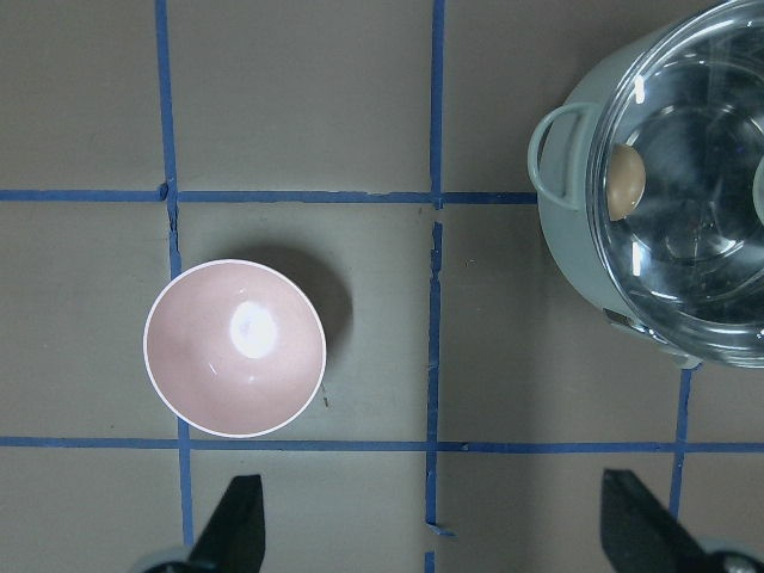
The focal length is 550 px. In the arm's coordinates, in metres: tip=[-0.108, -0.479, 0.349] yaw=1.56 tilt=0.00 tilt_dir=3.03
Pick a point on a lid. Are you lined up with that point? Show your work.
Lid: at (675, 172)
Spot straight below the gripper: (401, 308)
Error right in the picture ≈ 0.231 m
Error up in the picture ≈ 0.116 m
Picture right, in the arm's axes = (cos(yaw), sin(yaw)) = (cos(1.56), sin(1.56)) = (0.011, 1.000)
Picture up, in the arm's axes = (-sin(yaw), cos(yaw)) = (-1.000, 0.011)
Move = error right · picture right + error up · picture up = 0.231 · (0.011, 1.000) + 0.116 · (-1.000, 0.011) = (-0.113, 0.232) m
Target = tip + move = (-0.108, -0.479) + (-0.113, 0.232) = (-0.221, -0.247) m
Distance to move = √((-0.113)² + 0.232²) = 0.258 m
Lined up (within 0.02 m)? 0.258 ≥ 0.02, so no
